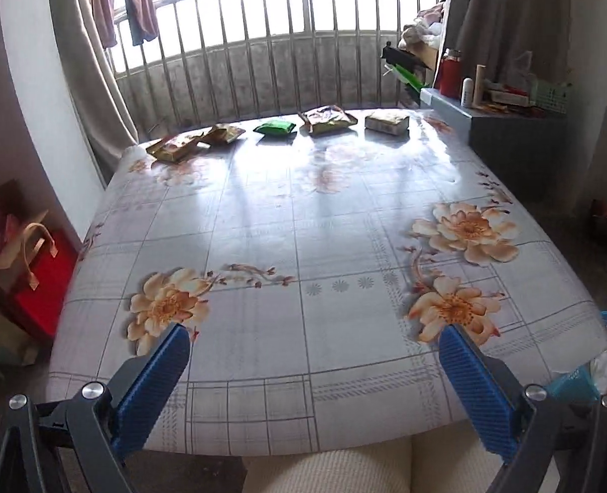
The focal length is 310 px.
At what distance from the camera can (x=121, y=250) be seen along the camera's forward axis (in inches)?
14.07

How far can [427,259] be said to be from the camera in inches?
11.76

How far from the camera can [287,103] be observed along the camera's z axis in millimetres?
2047

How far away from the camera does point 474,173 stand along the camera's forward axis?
0.41 m

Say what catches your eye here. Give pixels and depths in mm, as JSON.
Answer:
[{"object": "flower-patterned oilcloth table", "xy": [310, 227], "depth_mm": 355}]

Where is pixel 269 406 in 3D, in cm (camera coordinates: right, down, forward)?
(-2.6, 11.8, 20.6)

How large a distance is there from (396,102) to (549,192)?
1.38 m

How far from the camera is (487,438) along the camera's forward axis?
63mm

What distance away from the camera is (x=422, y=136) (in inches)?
20.58

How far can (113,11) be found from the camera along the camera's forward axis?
1.02 m

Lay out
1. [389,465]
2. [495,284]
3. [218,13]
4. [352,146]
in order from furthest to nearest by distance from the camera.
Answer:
[218,13]
[352,146]
[495,284]
[389,465]

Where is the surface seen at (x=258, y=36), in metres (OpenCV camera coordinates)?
(-0.304, -1.388, 1.693)

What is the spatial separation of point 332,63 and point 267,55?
0.45 meters

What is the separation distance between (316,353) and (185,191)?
0.34m

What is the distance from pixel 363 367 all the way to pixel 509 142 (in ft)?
3.45

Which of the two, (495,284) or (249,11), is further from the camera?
(249,11)

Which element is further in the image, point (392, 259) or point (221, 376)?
point (392, 259)

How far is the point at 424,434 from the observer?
18.8 centimetres
